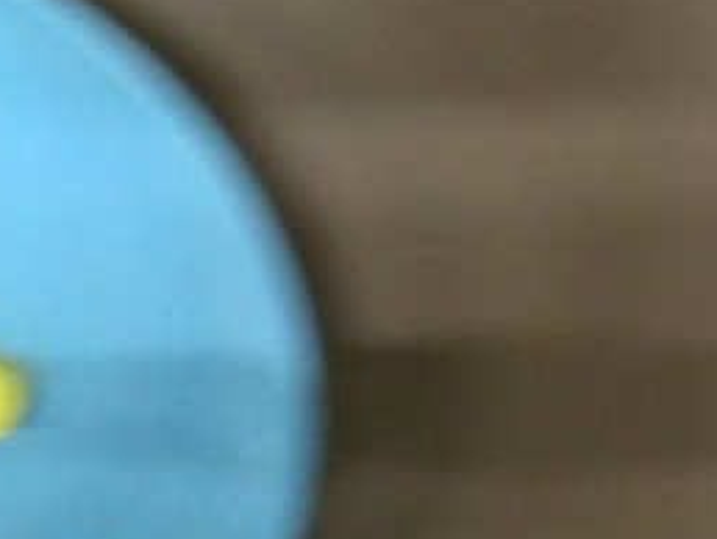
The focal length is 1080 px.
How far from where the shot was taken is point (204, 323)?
24.4 cm

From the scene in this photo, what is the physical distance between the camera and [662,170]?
22.9cm

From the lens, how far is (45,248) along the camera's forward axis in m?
0.25

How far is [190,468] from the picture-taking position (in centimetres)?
25.9

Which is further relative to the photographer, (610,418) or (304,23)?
(610,418)

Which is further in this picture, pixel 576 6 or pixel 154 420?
pixel 154 420

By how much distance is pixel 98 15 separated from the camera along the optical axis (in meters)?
0.23

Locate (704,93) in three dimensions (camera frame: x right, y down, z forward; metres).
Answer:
(0.074, -0.038, 0.222)

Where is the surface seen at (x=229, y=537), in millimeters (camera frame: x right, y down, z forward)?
(-28, 60, 258)

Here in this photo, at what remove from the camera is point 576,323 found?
245 mm

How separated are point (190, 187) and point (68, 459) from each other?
76mm

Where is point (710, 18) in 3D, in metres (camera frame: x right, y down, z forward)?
(0.074, -0.053, 0.216)

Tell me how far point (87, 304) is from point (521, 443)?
0.10 m

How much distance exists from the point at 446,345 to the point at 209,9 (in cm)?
9.1

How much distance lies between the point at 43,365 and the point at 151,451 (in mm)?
31

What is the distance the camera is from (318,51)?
230 millimetres

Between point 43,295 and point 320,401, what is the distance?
0.217ft

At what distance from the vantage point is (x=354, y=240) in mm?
244

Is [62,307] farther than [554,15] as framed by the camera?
Yes

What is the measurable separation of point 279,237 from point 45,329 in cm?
5.5

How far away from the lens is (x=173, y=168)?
230 mm
